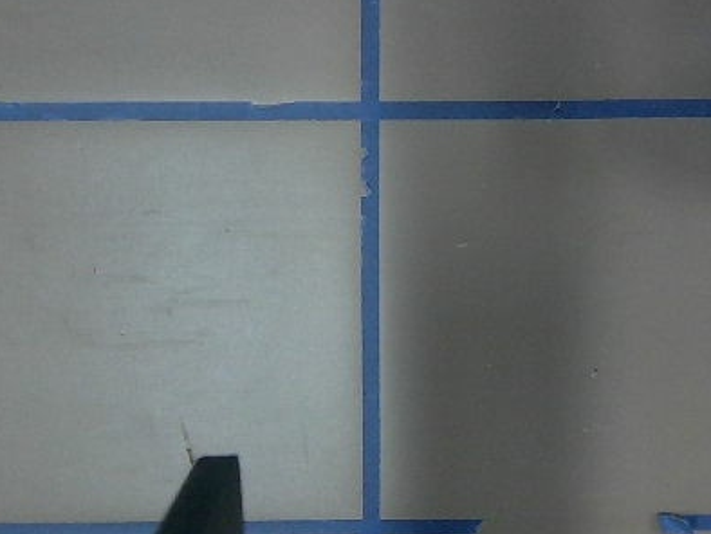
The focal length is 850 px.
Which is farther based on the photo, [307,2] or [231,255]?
[231,255]

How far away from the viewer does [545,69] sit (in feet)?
1.435

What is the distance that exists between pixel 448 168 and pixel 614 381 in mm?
154

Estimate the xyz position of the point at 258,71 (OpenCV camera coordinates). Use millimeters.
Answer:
(-51, -104, 446)

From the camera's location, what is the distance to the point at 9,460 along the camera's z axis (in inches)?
19.78

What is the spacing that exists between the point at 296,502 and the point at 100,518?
0.113m

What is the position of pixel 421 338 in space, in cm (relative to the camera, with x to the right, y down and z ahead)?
(3.7, 4.0, 47.4)

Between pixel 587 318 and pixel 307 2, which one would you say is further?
pixel 587 318

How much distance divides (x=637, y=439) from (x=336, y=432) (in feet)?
0.564

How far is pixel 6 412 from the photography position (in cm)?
49.6

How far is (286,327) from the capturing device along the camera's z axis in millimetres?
476

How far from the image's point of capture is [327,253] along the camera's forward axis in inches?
18.33

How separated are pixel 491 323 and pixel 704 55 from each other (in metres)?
0.185

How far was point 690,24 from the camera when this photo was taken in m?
0.428

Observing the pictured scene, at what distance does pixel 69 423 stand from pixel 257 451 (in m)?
0.107

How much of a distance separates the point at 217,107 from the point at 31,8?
109mm

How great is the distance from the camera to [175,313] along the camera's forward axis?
18.77 inches

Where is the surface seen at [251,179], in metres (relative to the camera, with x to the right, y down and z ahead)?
(-0.056, -0.047, 0.458)

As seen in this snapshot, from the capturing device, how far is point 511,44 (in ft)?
1.428

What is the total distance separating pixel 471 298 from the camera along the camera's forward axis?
46.8 centimetres
